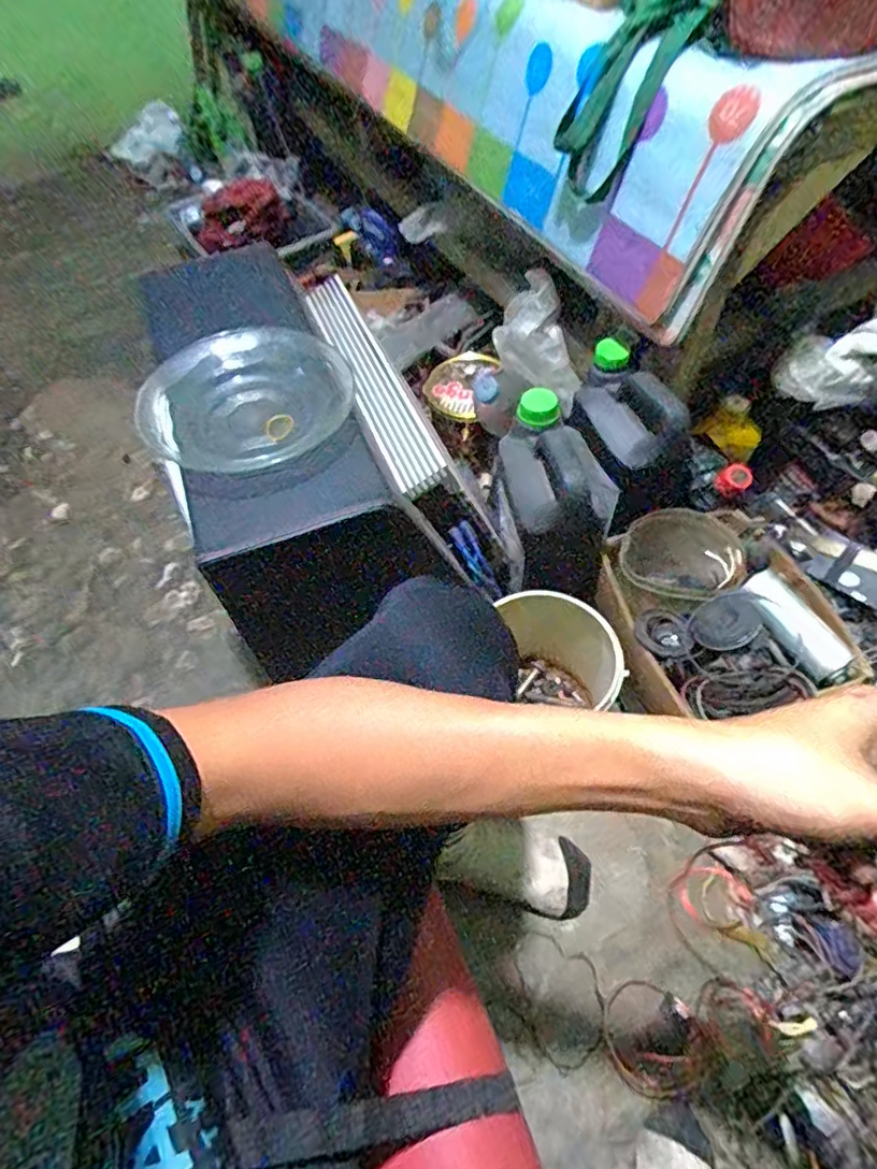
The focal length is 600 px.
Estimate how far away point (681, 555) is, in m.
0.727
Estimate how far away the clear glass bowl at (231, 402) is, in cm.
62.9
